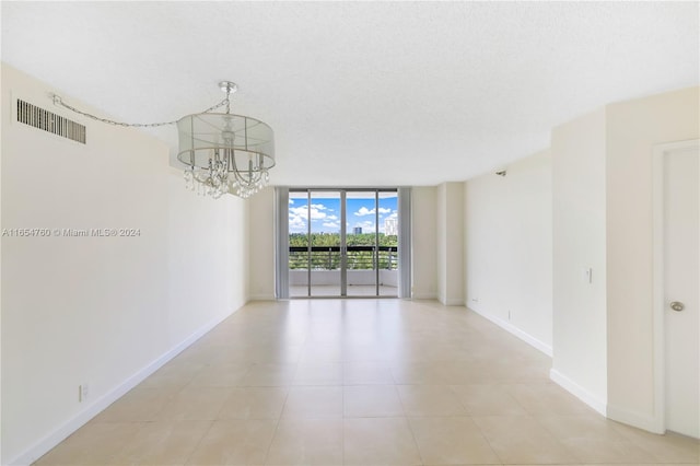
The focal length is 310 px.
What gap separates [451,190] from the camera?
6.22 meters

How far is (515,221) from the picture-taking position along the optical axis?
4.39 meters

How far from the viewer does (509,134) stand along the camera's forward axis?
314cm

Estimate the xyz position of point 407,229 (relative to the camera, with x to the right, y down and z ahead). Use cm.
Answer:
(126, -8, 684)

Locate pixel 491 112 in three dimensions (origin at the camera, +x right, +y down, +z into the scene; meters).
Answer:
(1.16, -0.99, 2.56)

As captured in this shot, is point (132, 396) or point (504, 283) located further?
point (504, 283)

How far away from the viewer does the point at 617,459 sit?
1982 mm

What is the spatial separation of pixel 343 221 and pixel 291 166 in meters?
2.61

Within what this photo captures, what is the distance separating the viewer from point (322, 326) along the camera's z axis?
4902 mm

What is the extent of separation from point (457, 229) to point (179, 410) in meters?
5.33

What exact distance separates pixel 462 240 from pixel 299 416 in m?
4.80

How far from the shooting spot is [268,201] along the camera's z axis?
21.8ft

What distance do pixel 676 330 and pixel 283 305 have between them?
548 cm

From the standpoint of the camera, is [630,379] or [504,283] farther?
[504,283]

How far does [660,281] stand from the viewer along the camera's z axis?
2234 millimetres

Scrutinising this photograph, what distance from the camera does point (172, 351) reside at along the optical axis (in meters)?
3.60

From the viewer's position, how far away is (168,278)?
354cm

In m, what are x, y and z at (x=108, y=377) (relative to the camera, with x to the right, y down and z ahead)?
(-2.00, 1.20, 2.60)

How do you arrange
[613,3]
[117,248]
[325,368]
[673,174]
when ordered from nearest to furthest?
[613,3]
[673,174]
[117,248]
[325,368]

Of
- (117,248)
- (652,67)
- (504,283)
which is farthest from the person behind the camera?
(504,283)

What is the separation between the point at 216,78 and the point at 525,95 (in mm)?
2134

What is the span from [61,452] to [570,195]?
429 cm
